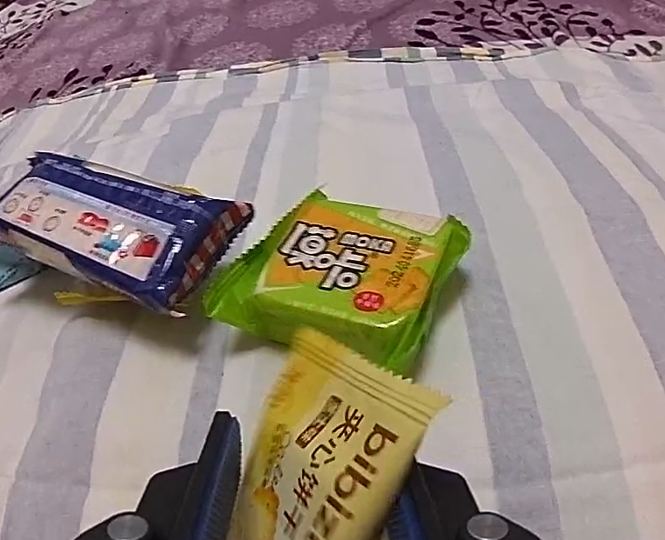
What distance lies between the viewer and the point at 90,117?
505 mm

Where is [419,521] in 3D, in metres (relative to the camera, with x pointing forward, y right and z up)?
(0.082, 0.015, -0.042)

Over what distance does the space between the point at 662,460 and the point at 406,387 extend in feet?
0.331

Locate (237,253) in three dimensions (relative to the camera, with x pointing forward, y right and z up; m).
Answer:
(0.229, -0.041, 0.007)

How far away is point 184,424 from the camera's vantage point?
0.555ft

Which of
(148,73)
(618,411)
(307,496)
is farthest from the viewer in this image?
(148,73)

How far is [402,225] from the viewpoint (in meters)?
0.192

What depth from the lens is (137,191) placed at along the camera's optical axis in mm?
196

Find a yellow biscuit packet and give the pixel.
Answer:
(327, 500)

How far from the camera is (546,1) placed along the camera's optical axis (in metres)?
0.621

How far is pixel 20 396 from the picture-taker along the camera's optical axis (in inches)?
7.28

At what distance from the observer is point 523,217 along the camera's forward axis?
22.4cm

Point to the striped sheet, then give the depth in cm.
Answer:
(658, 283), 18.5 cm

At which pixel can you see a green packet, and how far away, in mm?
[345, 274], 177 mm

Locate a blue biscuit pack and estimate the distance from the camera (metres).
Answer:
(118, 230), 0.186 metres

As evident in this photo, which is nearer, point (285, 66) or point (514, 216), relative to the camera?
point (514, 216)

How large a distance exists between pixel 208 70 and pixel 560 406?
511mm

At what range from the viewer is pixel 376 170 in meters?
0.269

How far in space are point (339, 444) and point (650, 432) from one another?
0.109 m

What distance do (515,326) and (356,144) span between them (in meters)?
0.153

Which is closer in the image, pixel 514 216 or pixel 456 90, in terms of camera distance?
pixel 514 216
